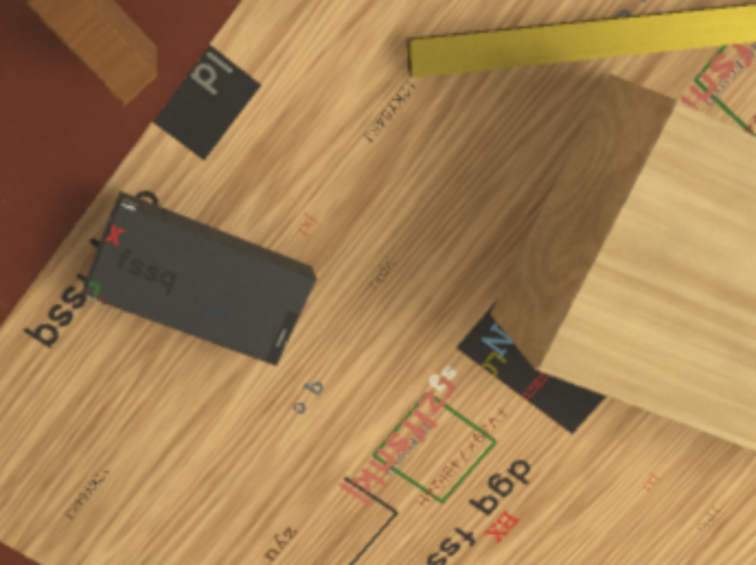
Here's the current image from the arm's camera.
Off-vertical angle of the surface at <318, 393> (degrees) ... 90
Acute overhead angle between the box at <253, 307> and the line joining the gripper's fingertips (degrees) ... 25
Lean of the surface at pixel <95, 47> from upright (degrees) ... 90
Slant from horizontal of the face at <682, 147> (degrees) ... 0
